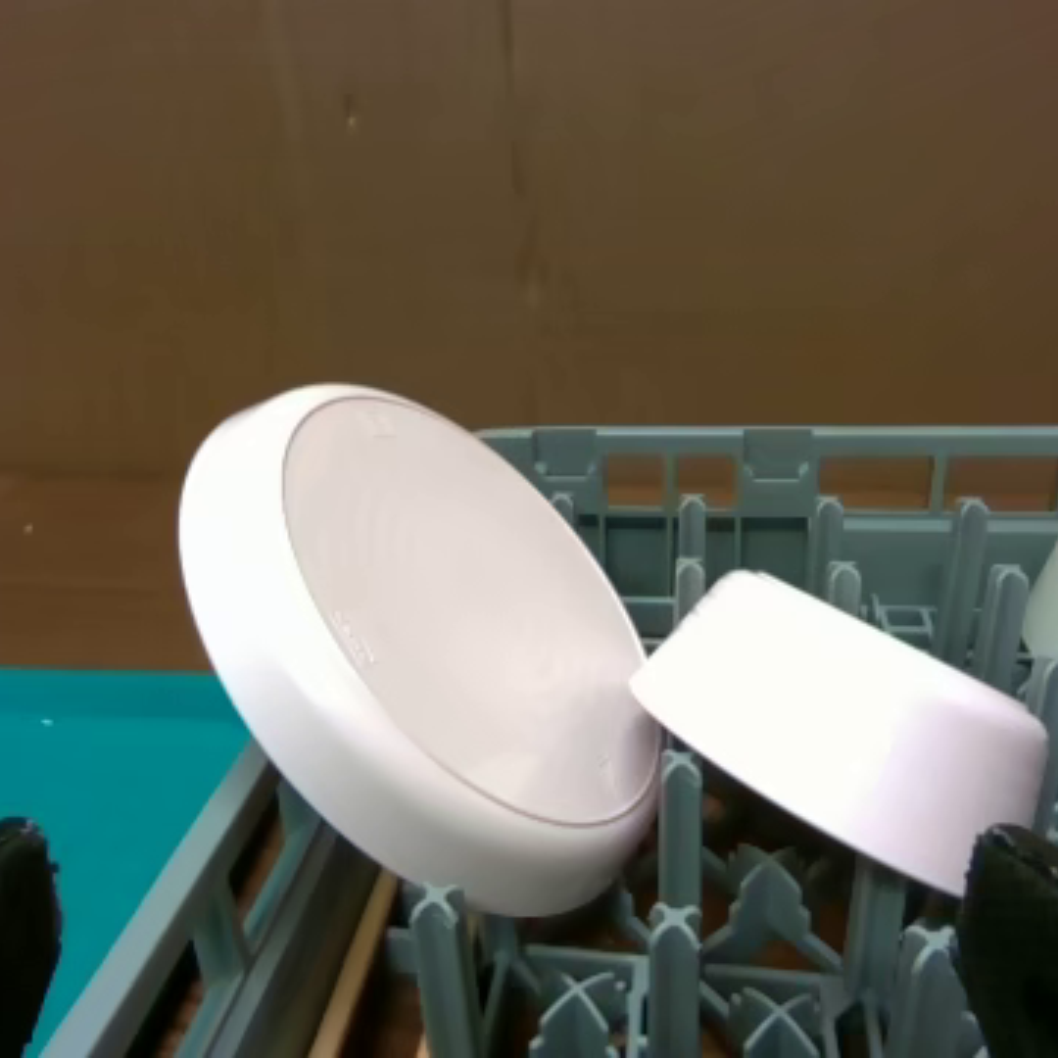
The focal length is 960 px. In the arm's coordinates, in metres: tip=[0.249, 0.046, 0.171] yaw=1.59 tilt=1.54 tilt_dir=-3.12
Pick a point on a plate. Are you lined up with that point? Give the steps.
Plate: at (427, 648)
Where the gripper would land if lowered straight down: below the picture
Offset right in the picture ~ -0.027 m
Offset up in the picture ~ 0.145 m
Picture right, in the arm's axes = (cos(yaw), sin(yaw)) = (cos(1.59), sin(1.59)) = (-0.019, 1.000)
Picture up, in the arm's axes = (-sin(yaw), cos(yaw)) = (-1.000, -0.019)
Move = offset right * picture right + offset up * picture up = -0.027 * (-0.019, 1.000) + 0.145 * (-1.000, -0.019) = (-0.144, -0.030) m
Goal = tip + move = (0.249, 0.046) + (-0.144, -0.030) = (0.105, 0.016) m
Length of the move = sqrt((-0.144)**2 + (-0.030)**2) = 0.147 m
Lined up (within 0.02 m)? 0.147 >= 0.02, so no
